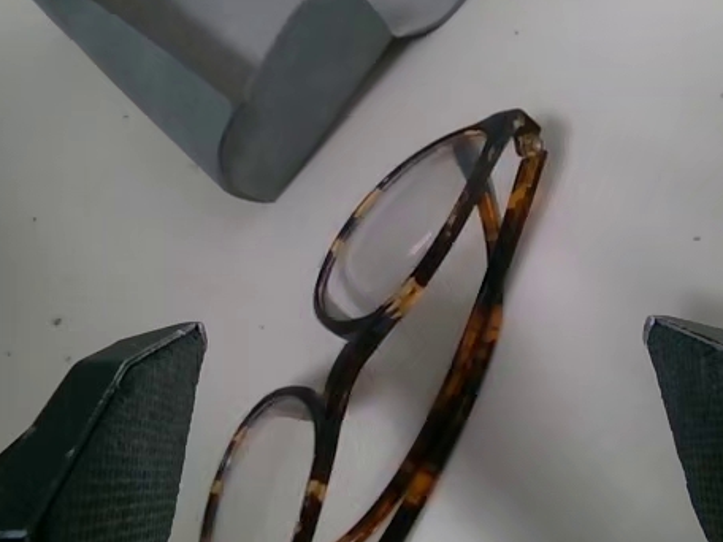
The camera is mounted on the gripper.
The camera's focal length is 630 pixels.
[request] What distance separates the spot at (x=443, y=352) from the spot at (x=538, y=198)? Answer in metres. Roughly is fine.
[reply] About 0.04 m, straight-line.
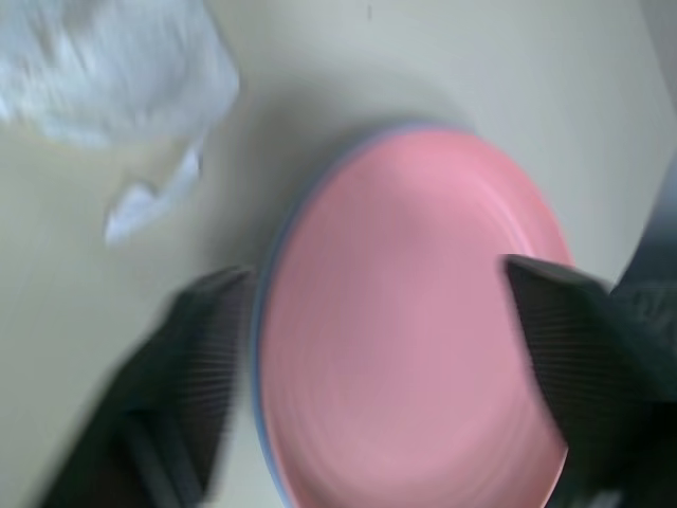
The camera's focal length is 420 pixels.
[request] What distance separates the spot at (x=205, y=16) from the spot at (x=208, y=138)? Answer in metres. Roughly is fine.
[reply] About 0.05 m, straight-line.
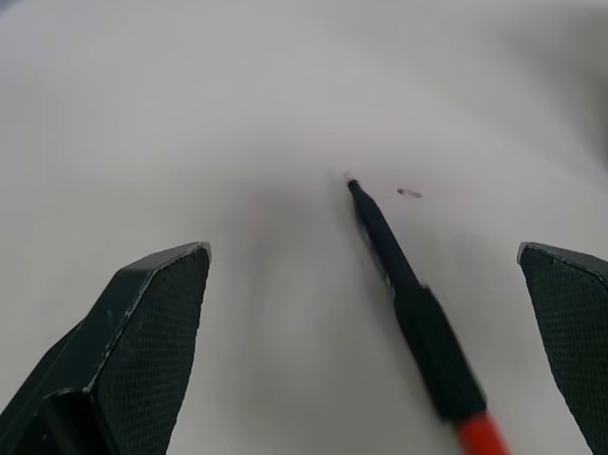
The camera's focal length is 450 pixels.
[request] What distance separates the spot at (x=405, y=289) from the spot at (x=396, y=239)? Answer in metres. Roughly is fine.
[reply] About 0.02 m, straight-line.
